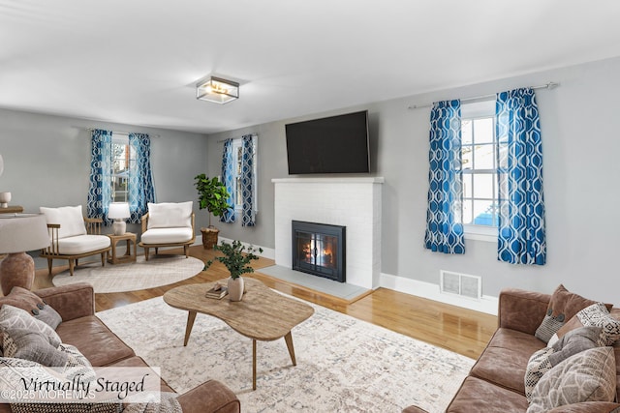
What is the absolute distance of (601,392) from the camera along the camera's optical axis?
39.1 inches

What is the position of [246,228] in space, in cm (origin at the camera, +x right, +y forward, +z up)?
(-125, 632, -44)

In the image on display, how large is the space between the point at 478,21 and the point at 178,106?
12.7 feet

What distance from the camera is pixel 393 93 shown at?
153 inches

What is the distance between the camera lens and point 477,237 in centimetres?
352

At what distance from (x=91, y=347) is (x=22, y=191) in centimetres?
459

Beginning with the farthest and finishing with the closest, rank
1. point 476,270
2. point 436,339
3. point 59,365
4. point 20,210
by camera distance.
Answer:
point 20,210, point 476,270, point 436,339, point 59,365

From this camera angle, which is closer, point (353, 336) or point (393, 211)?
point (353, 336)

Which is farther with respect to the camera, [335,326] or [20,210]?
[20,210]

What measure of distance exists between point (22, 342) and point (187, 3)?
197 cm

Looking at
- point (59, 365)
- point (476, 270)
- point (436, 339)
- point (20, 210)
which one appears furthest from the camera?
point (20, 210)

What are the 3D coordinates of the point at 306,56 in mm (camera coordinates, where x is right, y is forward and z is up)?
(-30, 2803, 1316)

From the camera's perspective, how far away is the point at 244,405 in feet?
6.41

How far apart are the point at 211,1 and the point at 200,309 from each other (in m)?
2.07

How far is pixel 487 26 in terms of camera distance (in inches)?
88.6

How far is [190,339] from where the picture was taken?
2.79m

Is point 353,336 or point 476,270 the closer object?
point 353,336

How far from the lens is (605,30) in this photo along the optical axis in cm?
230

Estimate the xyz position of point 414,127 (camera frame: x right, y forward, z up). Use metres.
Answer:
(1.28, 3.94, 0.98)

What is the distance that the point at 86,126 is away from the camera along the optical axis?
17.9 feet

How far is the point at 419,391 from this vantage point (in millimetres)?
2117

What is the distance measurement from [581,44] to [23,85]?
17.9 ft

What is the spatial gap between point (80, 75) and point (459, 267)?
4544mm
